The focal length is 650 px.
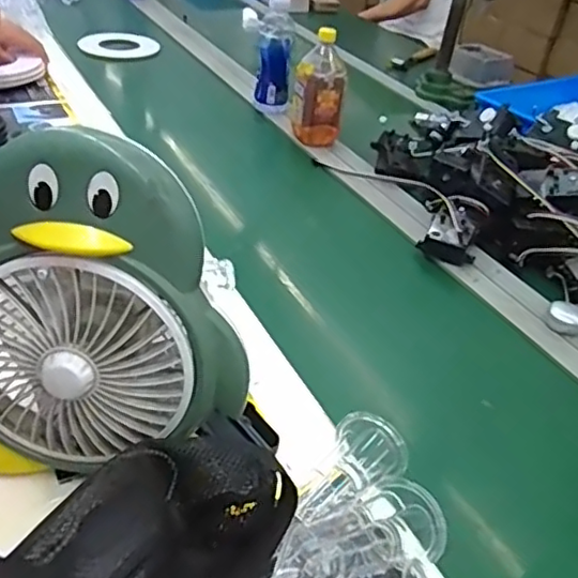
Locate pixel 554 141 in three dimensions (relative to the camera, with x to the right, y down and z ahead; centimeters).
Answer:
(43.9, -24.3, 106.4)

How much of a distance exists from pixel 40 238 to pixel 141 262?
0.233 feet

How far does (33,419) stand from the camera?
53.0 centimetres

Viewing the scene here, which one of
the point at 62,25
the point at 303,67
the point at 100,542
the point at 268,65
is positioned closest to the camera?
the point at 100,542

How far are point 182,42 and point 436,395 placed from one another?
1106 millimetres

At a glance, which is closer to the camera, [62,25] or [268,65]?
[268,65]

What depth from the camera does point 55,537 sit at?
487 millimetres

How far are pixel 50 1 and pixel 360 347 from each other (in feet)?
5.052

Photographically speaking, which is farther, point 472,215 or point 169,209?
point 472,215

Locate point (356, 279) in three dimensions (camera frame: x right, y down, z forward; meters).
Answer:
(0.105, -0.014, 1.001)

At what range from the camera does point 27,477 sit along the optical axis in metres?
0.549

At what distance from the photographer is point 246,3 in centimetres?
237.3

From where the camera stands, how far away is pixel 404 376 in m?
0.975

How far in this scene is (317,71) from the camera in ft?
3.618

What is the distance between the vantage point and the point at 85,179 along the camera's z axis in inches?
16.98

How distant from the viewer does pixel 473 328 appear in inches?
36.09

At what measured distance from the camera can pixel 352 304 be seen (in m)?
1.011

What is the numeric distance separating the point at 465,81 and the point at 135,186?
4.111ft

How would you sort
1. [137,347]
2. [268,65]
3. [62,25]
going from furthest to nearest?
[62,25]
[268,65]
[137,347]

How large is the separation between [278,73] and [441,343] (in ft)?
2.187

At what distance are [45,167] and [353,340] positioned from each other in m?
0.663

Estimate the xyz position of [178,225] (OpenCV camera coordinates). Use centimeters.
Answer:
(-8.0, -4.6, 46.5)

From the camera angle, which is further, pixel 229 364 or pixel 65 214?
pixel 229 364
